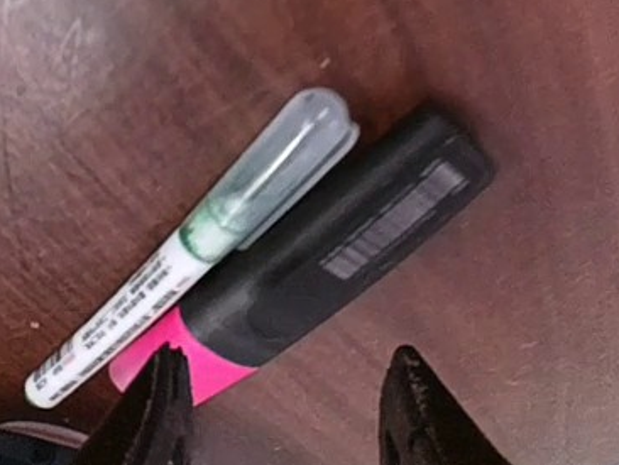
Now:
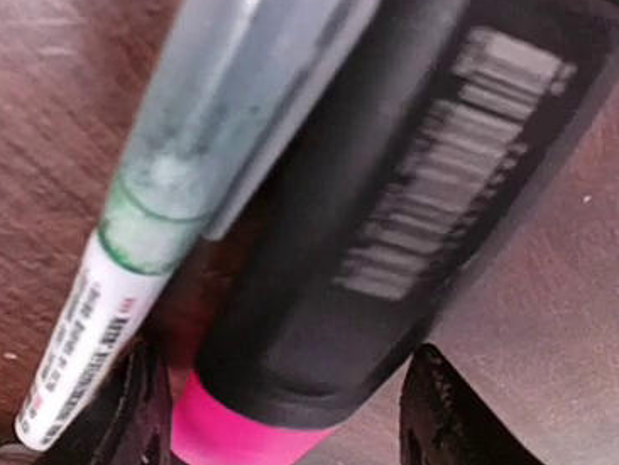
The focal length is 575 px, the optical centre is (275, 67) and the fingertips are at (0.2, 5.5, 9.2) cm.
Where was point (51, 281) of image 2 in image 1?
[83, 258]
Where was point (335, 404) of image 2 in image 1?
[276, 346]
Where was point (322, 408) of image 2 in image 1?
[267, 347]
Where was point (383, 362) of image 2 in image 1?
[318, 319]
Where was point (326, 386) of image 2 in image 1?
[278, 332]
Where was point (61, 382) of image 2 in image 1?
[102, 341]
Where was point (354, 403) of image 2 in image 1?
[286, 345]
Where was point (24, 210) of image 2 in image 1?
[77, 205]
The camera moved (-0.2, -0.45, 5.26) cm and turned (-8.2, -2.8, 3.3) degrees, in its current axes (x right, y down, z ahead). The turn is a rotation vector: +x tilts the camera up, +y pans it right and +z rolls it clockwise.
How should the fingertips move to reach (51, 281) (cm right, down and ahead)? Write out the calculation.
Same point in image 1: (83, 258)
Lens distortion: noticeable, but triangulation still works here
Without the rotation = (83, 258) rotated by (8.2, 2.8, -3.3) degrees = (129, 177)
Shift in y = 177 - 281 = -104 px
Pixels from centre = 177 - 67 = 110 px
Depth = (focal length · move down - pixels from centre · move ahead) / shift = (575 · (-0.45) - 110 · 5.26) / (-104) = (-258.75 - 578.6) / (-104) = -837.35 / (-104) = 8.1 cm
Right of the camera ≈ -3.5 cm
Down from the camera ≈ 3.3 cm
From the fingertips = (right, down, depth) - fingertips = (-3.5, 3.3, 8.1) - (0.2, 5.5, 9.2) = (-3.7, -2.2, -1.1) cm
Between the fingers? no
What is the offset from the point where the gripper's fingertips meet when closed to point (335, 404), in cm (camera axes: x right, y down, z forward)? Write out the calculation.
Same point in image 1: (276, 346)
Lens distortion: noticeable, but triangulation still works here
Without the rotation = (276, 346) rotated by (8.2, 2.8, -3.3) degrees = (316, 249)
Shift in y = 249 - 404 = -155 px
Pixels from centre = 249 - 67 = 182 px
Depth = (focal length · move down - pixels from centre · move ahead) / shift = (575 · (-0.45) - 182 · 5.26) / (-155) = (-258.75 - 957.32) / (-155) = -1216.07 / (-155) = 7.8 cm
Right of the camera ≈ 0.9 cm
Down from the camera ≈ 5.3 cm
From the fingertips = (right, down, depth) - fingertips = (0.9, 5.3, 7.8) - (0.2, 5.5, 9.2) = (0.7, -0.2, -1.4) cm
Between the fingers? yes
